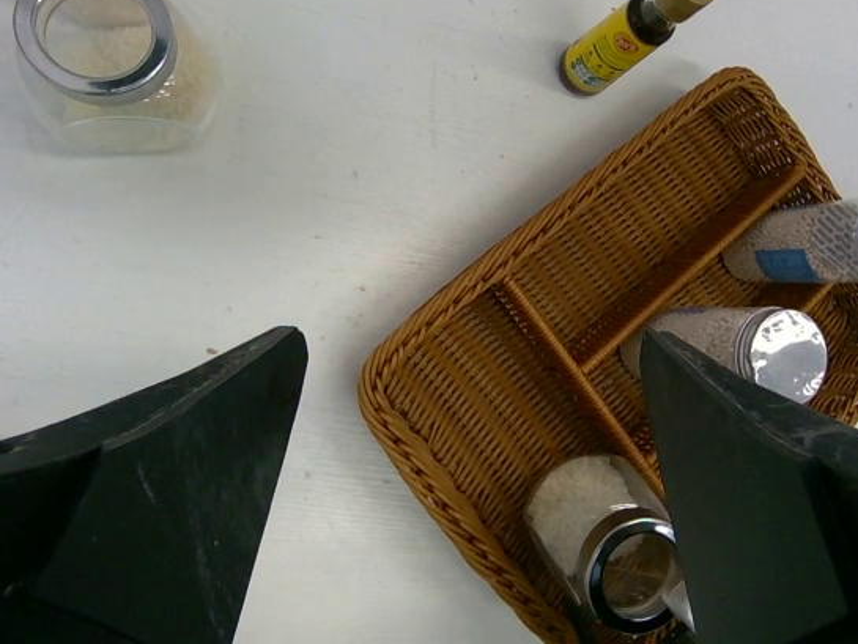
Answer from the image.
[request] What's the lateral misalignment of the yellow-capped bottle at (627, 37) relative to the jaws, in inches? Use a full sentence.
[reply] The horizontal offset in the image from the tool tip to the yellow-capped bottle at (627, 37) is 3.7 in right.
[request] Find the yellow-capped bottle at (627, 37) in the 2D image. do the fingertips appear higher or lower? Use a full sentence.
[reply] The fingertips are lower in the 2D image.
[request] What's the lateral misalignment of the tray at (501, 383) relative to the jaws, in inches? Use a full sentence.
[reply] The horizontal offset in the image from the tool tip to the tray at (501, 383) is 0.4 in right.
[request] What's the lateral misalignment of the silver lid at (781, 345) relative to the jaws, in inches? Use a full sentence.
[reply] The horizontal offset in the image from the tool tip to the silver lid at (781, 345) is 6.8 in right.
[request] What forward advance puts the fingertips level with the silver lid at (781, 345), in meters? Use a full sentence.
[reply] The forward distance from the fingertips along the gripper's axis to the silver lid at (781, 345) is 0.112 m.
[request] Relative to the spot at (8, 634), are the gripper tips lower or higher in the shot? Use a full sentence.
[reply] In the shot, the gripper tips appear higher than the spot at (8, 634).
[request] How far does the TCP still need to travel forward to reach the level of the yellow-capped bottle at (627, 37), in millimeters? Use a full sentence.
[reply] Counting only the direction the gripper points, the yellow-capped bottle at (627, 37) is ahead of the jaw tips by 299 mm.
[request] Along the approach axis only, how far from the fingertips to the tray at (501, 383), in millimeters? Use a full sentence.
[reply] Counting only the direction the gripper points, the tray at (501, 383) is ahead of the jaw tips by 145 mm.
